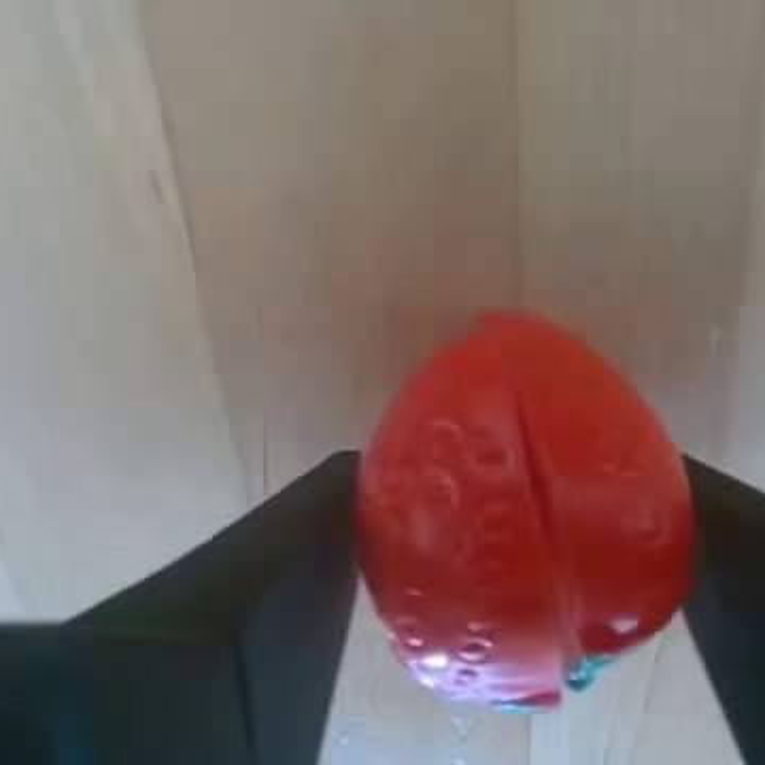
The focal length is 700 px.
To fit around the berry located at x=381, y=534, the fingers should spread 4.0 cm.
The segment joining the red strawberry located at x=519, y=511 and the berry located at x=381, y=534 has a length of 1.7 cm.
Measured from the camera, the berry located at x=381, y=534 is 7.9 cm away.
